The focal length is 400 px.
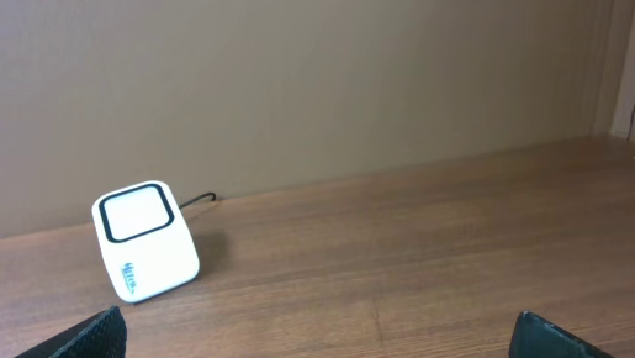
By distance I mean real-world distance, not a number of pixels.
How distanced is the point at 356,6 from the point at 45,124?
1.554 feet

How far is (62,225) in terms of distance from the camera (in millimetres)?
632

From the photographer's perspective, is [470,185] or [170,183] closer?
[470,185]

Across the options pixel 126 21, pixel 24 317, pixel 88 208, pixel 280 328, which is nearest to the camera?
pixel 280 328

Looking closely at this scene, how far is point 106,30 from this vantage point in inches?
20.94

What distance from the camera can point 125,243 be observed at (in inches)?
16.53

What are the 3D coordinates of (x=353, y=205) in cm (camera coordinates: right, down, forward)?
(5.0, 3.8, 56.5)

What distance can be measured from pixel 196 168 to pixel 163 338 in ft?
0.998

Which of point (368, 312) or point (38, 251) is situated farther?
point (38, 251)

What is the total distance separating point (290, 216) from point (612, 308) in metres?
0.370

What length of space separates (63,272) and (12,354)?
0.464 ft

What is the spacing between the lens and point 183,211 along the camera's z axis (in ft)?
2.028

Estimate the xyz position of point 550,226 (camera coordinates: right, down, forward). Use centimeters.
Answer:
(26.7, 5.4, 45.3)

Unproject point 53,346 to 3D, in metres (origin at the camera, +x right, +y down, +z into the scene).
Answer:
(-0.048, 0.031, 0.072)

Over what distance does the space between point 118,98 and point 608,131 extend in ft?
2.581

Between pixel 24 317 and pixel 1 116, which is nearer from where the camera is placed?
pixel 24 317

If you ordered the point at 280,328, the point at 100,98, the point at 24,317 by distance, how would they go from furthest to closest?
the point at 100,98 → the point at 24,317 → the point at 280,328

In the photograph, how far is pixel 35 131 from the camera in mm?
572

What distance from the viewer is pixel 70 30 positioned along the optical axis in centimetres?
52.7

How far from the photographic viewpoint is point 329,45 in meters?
0.572

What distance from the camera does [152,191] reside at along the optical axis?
48.2 cm

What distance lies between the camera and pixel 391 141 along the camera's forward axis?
642mm

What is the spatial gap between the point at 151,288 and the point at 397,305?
25.9 cm
